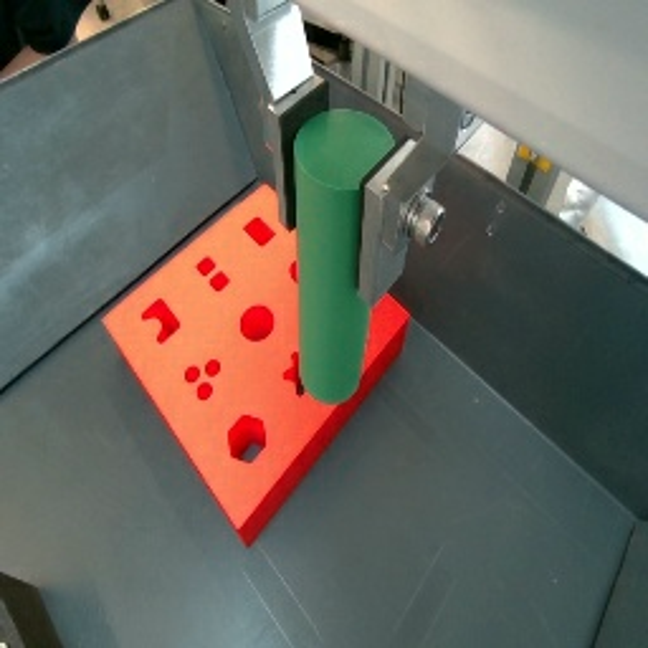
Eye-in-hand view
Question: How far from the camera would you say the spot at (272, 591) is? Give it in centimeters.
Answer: I'd say 33.9 centimeters.

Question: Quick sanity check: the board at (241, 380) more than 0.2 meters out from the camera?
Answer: yes

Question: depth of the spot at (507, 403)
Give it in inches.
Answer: Estimated at 16.4 inches.

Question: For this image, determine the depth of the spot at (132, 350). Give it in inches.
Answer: Estimated at 15.4 inches.

